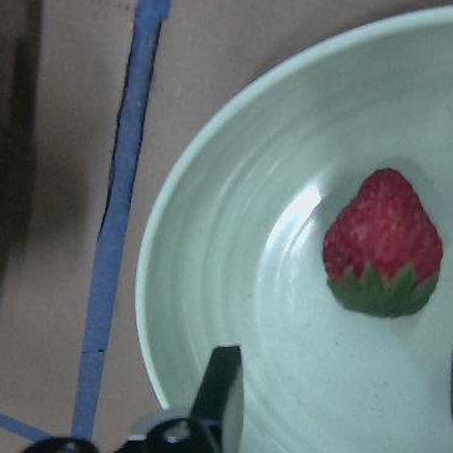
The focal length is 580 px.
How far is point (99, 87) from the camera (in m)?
0.178
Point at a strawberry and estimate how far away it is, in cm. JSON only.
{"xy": [383, 246], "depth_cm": 16.1}
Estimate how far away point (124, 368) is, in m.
0.232
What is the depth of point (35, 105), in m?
0.186
